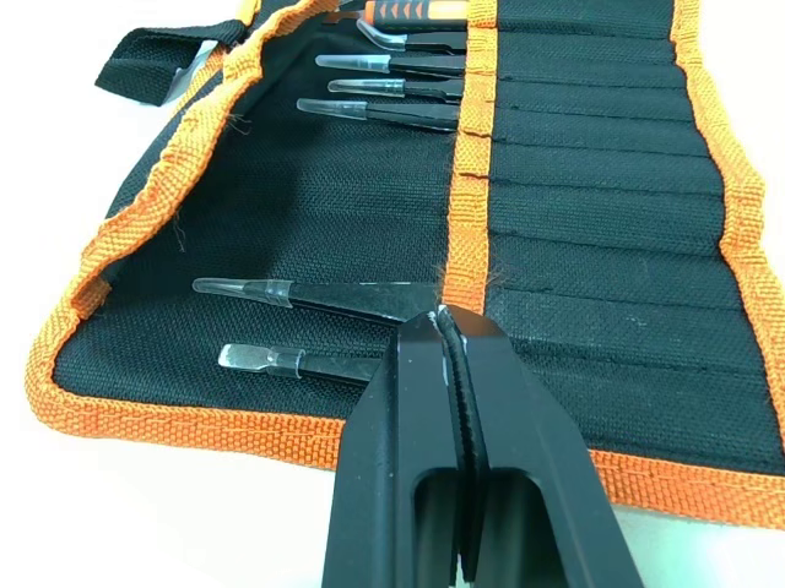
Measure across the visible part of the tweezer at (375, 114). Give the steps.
Physical size ≈ 4.6 cm
Opposite edges: (306, 112), (457, 118)
Apparent size = √((457 − 306)² + (118 − 112)²) = 151 px
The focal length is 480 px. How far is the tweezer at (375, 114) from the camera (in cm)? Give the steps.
Depth = focal length × physical size / apparent size = 480 × 4.6 / 151 = 14.6 cm
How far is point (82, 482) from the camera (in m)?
0.092
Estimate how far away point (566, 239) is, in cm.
11.6
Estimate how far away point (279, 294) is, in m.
0.113
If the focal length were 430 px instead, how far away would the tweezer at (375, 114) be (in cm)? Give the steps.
Depth = focal length × physical size / apparent size = 430 × 4.6 / 151 = 13.1 cm
